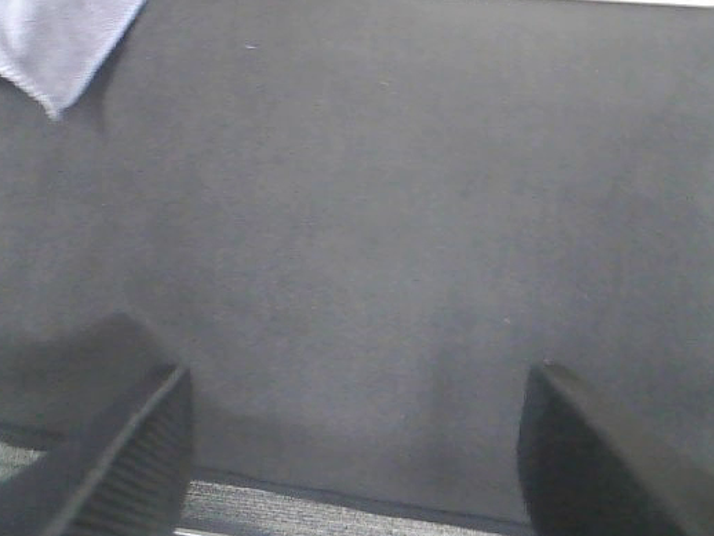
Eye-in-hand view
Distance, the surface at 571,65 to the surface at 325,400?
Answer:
0.224 m
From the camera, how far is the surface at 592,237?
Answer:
0.354 m
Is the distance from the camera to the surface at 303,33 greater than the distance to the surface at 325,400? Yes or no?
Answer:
Yes
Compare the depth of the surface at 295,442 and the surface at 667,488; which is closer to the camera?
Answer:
The surface at 667,488
